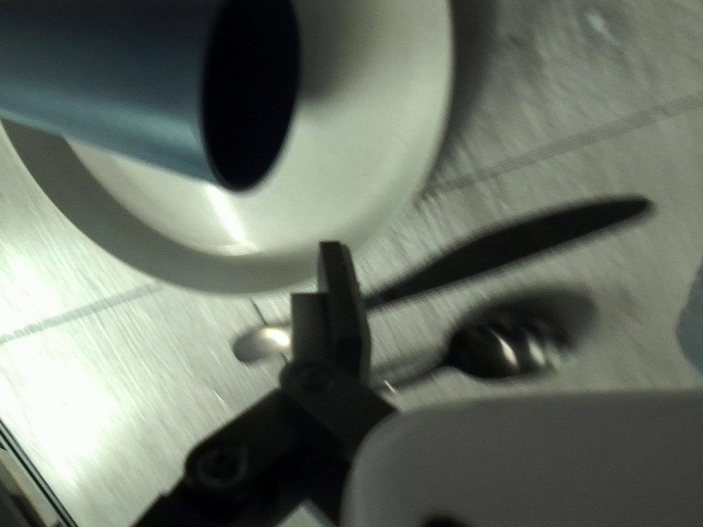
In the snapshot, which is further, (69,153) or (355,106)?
(69,153)

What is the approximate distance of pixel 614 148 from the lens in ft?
0.88

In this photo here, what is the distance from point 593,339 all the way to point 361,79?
17.2 cm

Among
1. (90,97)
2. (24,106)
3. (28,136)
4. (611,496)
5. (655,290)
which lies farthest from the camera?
(28,136)

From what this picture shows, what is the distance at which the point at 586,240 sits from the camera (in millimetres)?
289

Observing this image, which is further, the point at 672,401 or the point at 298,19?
the point at 298,19

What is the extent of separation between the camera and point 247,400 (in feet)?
1.28

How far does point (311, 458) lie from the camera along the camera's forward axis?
107mm

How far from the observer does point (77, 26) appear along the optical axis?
23.0cm

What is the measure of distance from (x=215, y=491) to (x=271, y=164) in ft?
0.67

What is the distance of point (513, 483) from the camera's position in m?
0.07

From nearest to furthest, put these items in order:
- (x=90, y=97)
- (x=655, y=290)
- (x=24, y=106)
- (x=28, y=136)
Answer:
(x=90, y=97) < (x=24, y=106) < (x=655, y=290) < (x=28, y=136)

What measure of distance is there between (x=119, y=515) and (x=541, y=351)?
1.302ft

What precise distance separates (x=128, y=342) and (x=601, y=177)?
0.31m

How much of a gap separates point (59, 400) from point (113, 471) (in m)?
0.08

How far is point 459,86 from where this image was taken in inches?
10.59

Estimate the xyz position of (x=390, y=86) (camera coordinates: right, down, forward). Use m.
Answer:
(0.017, -0.079, 0.266)

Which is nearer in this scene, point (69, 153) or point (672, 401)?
point (672, 401)

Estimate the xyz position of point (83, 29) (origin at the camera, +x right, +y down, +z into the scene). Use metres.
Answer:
(-0.109, -0.096, 0.229)

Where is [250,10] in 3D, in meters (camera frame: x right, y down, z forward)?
(-0.045, -0.112, 0.257)

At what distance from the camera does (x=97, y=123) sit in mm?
244

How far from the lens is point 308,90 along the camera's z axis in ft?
0.92

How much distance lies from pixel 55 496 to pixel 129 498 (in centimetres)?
9.4
